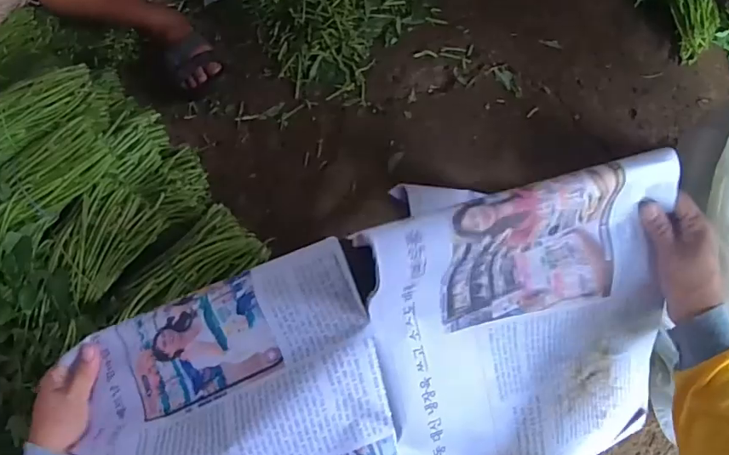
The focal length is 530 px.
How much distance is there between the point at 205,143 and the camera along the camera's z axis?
92.5cm

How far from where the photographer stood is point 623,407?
450 millimetres

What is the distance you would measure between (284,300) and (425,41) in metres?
0.74

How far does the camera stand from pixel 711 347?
0.34 m

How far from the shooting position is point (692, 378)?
34.7cm

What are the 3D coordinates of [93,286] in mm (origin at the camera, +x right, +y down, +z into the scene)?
(-381, 78, 661)

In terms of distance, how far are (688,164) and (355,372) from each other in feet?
1.75

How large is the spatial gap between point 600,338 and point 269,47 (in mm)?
845

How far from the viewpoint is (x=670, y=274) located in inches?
14.73

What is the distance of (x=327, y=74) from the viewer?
3.160ft

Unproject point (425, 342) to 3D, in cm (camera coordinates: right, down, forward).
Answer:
(4.6, 8.7, 38.8)

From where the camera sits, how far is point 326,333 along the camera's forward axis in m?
0.38

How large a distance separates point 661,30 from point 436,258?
3.193 ft

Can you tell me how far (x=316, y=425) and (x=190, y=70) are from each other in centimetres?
77.3

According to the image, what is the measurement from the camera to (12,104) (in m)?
0.61

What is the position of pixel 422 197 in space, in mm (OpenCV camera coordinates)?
(89, -47, 801)

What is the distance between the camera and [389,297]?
36.9cm
